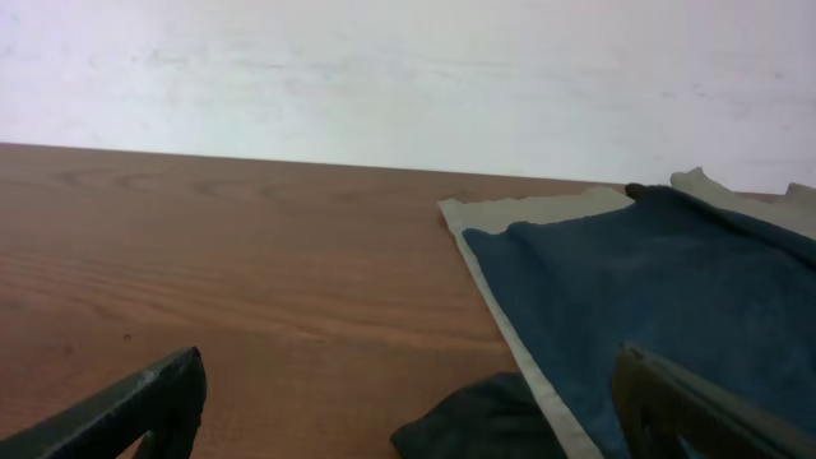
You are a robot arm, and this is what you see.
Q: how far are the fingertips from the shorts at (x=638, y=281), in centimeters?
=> 33.0 cm
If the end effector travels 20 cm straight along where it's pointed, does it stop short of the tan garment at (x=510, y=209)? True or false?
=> true
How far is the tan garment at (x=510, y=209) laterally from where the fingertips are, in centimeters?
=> 12.3 cm to the right
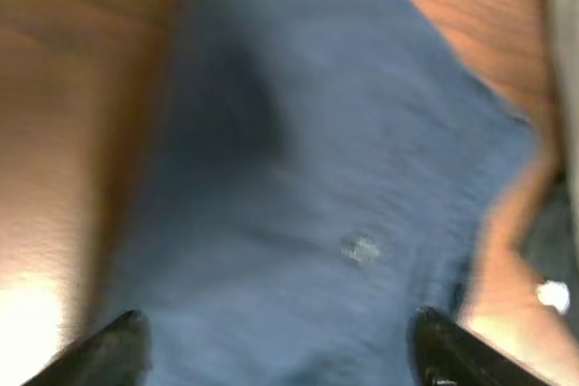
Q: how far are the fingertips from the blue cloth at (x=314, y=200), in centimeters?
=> 12.6 cm
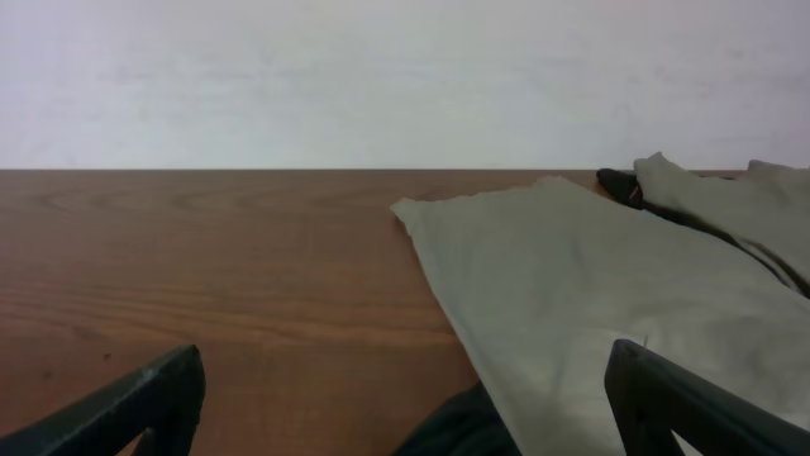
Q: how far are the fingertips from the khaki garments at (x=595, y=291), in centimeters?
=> 29.9 cm
